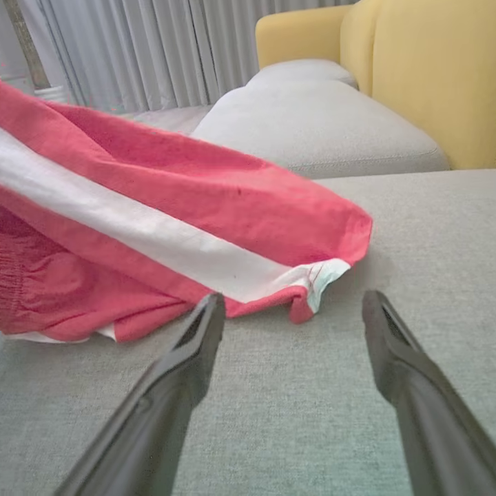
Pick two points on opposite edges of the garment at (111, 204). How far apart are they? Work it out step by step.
True span ≈ 15.1 cm
Opposite edges: (65, 341), (138, 124)
Span in pixels = sqrt((138 - 65)^2 + (341 - 124)^2) = 229 px
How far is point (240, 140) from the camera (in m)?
0.678
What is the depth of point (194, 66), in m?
3.225
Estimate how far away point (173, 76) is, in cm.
327.0
